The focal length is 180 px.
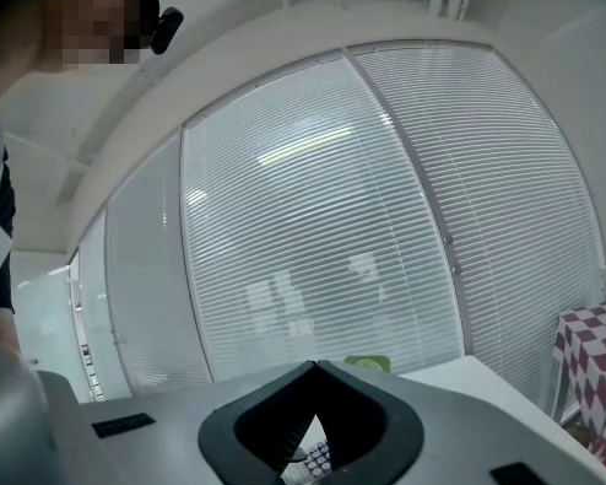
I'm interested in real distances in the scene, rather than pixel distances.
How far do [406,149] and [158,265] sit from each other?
127.5 cm

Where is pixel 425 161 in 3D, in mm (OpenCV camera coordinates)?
(438, -311, 579)

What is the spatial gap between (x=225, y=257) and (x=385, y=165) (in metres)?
0.723

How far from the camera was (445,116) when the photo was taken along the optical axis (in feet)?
1.880

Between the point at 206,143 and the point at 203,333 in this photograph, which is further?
the point at 206,143

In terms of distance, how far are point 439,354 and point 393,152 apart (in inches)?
29.42

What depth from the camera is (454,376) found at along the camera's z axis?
0.352 meters

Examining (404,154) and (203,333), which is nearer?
(404,154)

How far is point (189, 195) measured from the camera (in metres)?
0.876

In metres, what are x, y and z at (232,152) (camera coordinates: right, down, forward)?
(-0.336, -0.426, 0.834)

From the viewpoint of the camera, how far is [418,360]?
0.481 m

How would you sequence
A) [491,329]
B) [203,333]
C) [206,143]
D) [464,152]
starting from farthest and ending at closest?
[206,143]
[203,333]
[464,152]
[491,329]

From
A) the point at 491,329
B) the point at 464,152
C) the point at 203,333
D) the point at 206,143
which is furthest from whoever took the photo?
the point at 206,143

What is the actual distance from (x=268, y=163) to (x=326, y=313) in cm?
63.8

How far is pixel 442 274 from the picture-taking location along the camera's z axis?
0.509m

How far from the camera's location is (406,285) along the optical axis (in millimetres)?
540

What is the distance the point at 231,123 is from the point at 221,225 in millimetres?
552

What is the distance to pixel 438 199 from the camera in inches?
21.53

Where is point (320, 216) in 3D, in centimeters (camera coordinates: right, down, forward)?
(6.2, -9.3, 66.1)

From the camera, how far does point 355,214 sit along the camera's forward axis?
0.627 meters

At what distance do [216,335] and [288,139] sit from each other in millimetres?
891

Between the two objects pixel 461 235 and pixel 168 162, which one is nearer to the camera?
pixel 461 235

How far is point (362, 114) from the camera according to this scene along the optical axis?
679 millimetres
